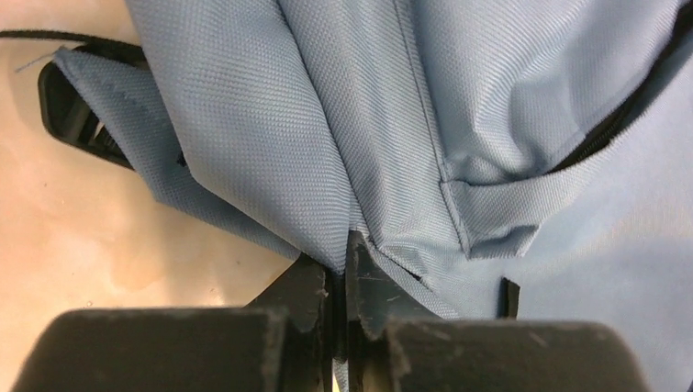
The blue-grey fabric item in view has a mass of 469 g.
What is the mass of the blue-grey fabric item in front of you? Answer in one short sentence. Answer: The blue-grey fabric item has a mass of 469 g.
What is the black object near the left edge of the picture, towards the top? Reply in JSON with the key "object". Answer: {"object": "plastic buckle"}
Range to the spot at (447, 205)? Answer: about 165 millimeters
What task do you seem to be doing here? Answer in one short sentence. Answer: I seem to be gripping and handling a piece of fabric with straps.
Is the spot at (44, 105) at a shallower depth than the spot at (454, 86)? True or false? Answer: true
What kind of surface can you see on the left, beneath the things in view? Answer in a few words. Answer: A smooth, pale tan surface
Which of the spot at (523, 19) and the black buckle seen at (72, 116) is at the front, depth-wise? Answer: the black buckle seen at (72, 116)
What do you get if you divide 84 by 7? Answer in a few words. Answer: It comes to 12
